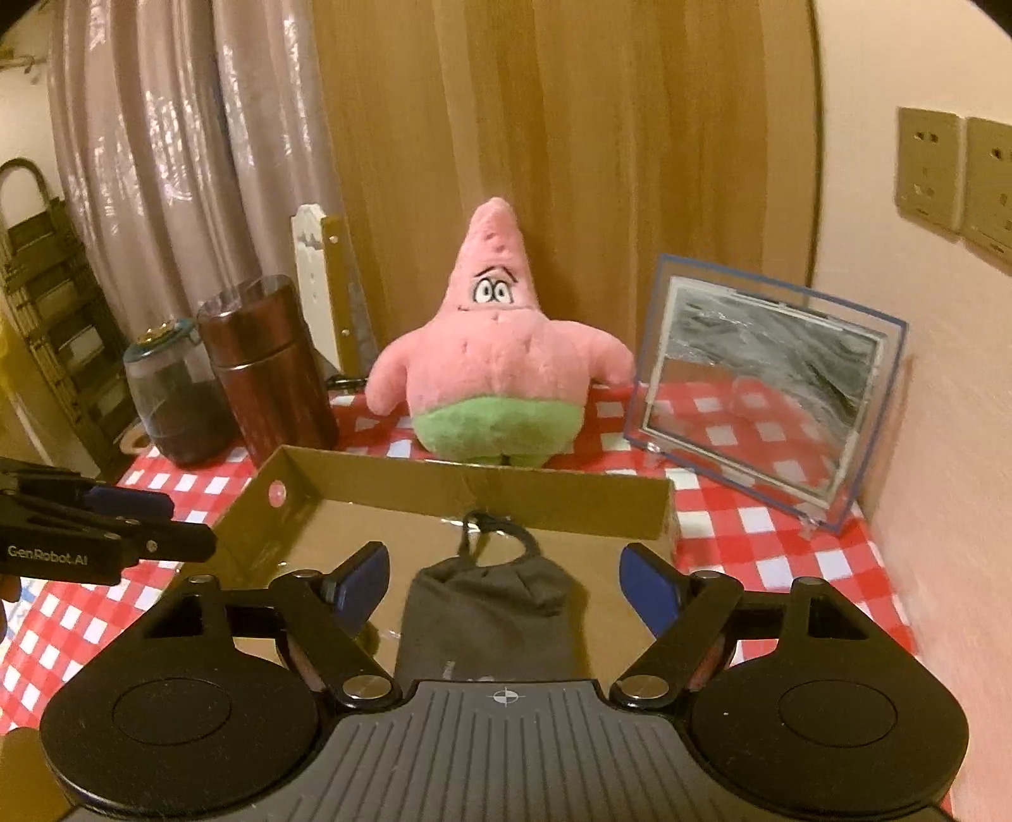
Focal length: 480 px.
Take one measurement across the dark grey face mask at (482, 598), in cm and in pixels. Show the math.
True span ≈ 12.5 cm
Opposite edges: (405, 604), (585, 592)
Apparent span = √((585 − 405)² + (604 − 592)²) = 180 px
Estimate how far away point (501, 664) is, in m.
0.261
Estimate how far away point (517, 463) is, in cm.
42.1
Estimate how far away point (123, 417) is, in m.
1.704
